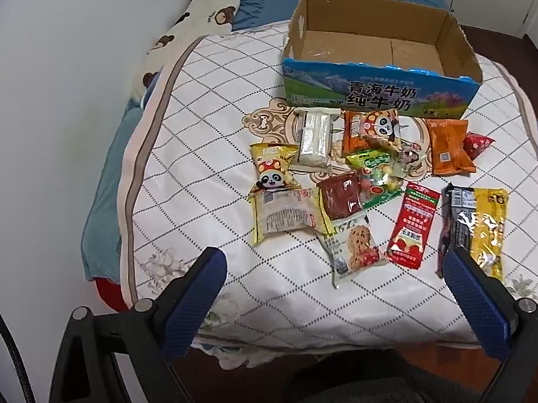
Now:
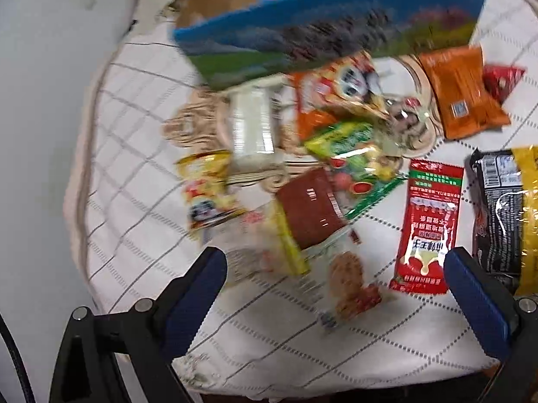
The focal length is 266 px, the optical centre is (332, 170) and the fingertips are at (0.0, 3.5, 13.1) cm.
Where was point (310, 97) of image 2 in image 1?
[357, 128]
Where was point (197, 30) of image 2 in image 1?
[299, 63]
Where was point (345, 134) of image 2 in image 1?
[373, 156]
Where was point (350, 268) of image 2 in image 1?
[363, 234]
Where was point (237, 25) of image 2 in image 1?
[325, 70]
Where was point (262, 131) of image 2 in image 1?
[321, 141]
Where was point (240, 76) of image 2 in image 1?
[312, 101]
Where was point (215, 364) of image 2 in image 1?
[235, 302]
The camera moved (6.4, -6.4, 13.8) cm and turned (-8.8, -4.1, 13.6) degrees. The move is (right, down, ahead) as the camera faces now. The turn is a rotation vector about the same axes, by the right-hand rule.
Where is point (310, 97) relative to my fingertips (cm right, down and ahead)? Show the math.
Same point in image 1: (357, 128)
Lens distortion: small
Without the rotation = (357, 128) rotated by (8.8, 4.1, -13.6) degrees = (361, 77)
Shift in x = 361 − 310 = 51 px
Pixels from centre = 361 − 332 = 29 px
Depth = (focal length × move right − pixels from centre × move ahead) / shift = (266 × 6.4 − 29 × 13.8) / 51 = (1702.4 − 400.2) / 51 = 1302.2 / 51 = 25.5 cm
Right of the camera ≈ -2.2 cm
Down from the camera ≈ -7.2 cm
From the fingertips = (right, down, depth) − fingertips = (-2.2, -7.2, 25.5) − (0.0, 3.5, 13.1) = (-2.2, -10.7, 12.4) cm
Would closing now pinch that exact spot? no
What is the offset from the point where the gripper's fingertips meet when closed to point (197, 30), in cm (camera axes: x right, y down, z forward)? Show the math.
Same point in image 1: (299, 63)
Lens distortion: too large to triangulate
Depth by eye ≈ 19.2 cm
Right of the camera ≈ -12.2 cm
Down from the camera ≈ -12.6 cm
From the fingertips = (right, down, depth) − fingertips = (-12.2, -12.6, 19.2) − (0.0, 3.5, 13.1) = (-12.2, -16.1, 6.1) cm
Would closing now pinch that exact spot? no
